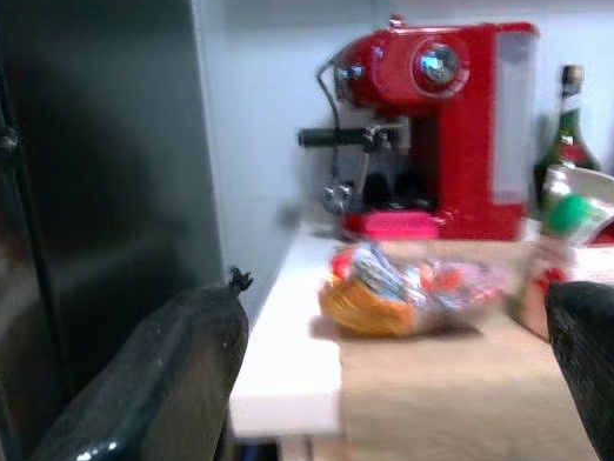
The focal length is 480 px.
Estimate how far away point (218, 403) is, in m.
0.085
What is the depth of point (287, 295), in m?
0.444
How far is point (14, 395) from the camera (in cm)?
29.0
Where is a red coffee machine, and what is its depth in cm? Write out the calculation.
Position in the image: (444, 91)
Edge pixels: (413, 237), (420, 26)
Span in pixels = sqrt((420 - 413)^2 + (237 - 26)^2) = 211 px
Real span ≈ 25.9 cm
Distance = focal length * real span / span in pixels = 480 * 25.9 / 211 = 58.9 cm
